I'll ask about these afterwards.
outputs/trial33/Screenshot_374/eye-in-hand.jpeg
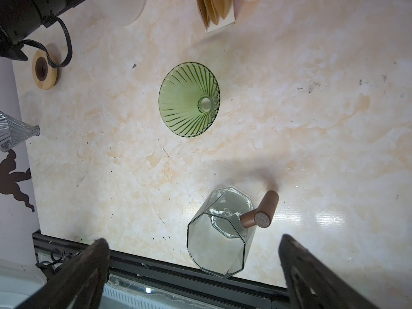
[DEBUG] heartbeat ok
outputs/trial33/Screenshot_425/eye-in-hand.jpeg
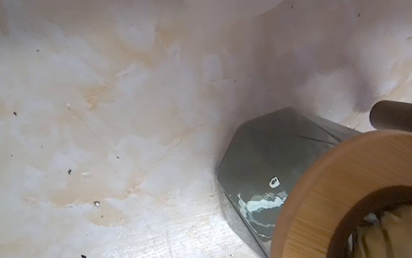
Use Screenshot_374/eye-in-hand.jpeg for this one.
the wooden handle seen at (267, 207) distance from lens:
8.7 inches.
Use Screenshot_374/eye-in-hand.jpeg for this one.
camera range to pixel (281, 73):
10.4 inches.
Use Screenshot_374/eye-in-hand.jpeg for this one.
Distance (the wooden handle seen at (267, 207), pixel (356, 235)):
5.7 inches.
